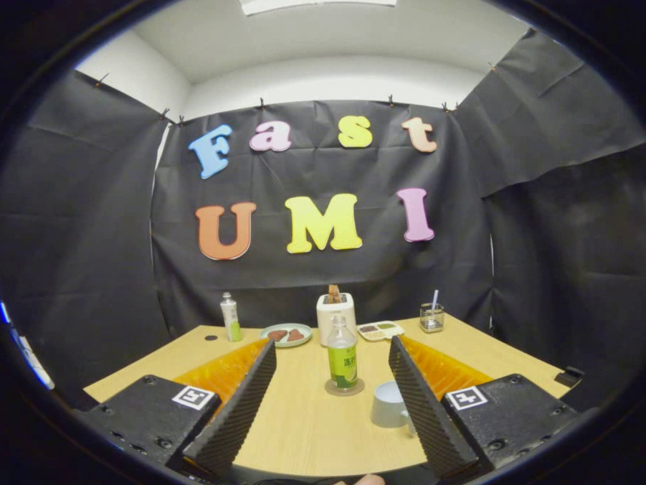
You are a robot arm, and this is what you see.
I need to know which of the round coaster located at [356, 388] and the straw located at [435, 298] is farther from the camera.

The straw.

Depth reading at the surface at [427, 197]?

1036 millimetres.

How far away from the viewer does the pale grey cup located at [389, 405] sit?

260 millimetres.

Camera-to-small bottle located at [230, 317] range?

744 millimetres.

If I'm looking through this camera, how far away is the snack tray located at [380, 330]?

757 millimetres.

